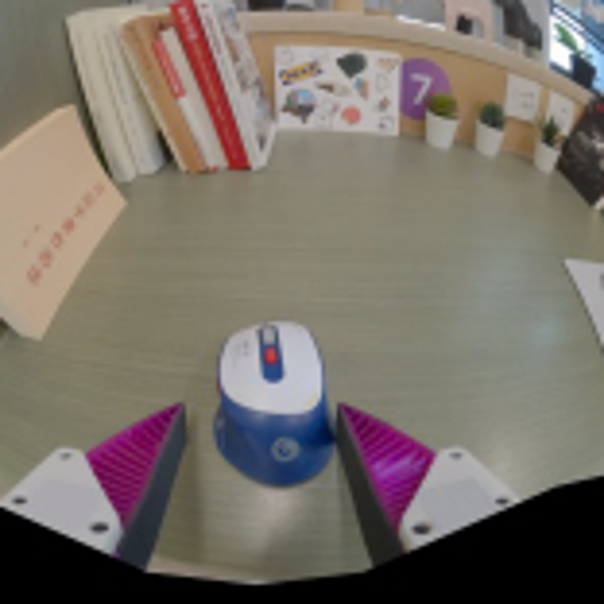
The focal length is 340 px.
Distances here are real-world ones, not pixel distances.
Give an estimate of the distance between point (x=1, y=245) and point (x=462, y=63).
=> roughly 68.6 centimetres
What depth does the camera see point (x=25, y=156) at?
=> roughly 20.9 centimetres
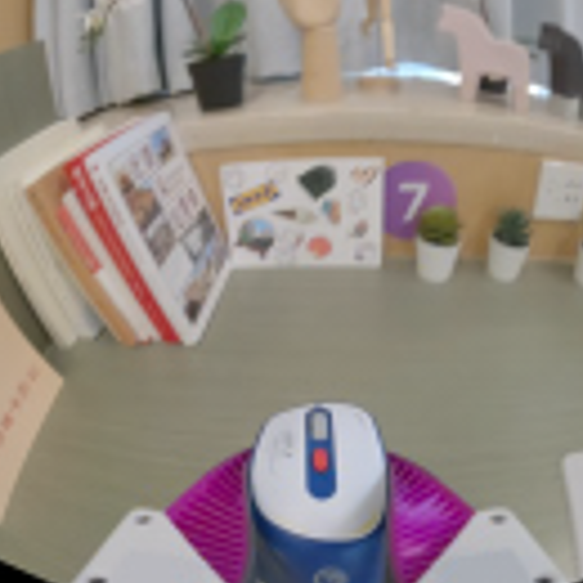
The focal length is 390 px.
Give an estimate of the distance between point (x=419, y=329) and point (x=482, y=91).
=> roughly 42.2 centimetres
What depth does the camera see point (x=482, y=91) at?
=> roughly 53.1 centimetres
